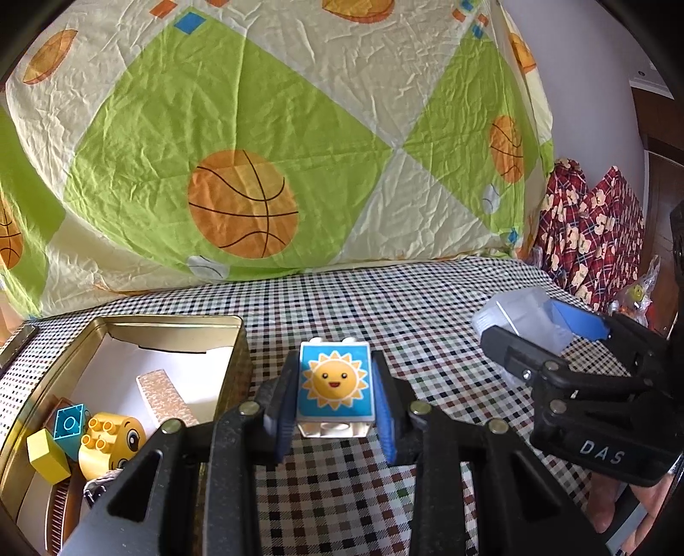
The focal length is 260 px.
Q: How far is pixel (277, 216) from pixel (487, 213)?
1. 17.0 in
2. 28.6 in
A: 1
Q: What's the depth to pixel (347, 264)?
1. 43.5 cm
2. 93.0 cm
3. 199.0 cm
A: 1
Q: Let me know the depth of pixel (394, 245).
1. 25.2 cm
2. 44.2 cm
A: 2
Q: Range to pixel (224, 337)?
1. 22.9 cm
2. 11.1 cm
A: 1
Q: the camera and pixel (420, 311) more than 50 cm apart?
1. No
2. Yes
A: 1
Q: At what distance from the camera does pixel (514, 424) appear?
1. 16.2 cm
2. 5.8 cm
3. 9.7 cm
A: 1
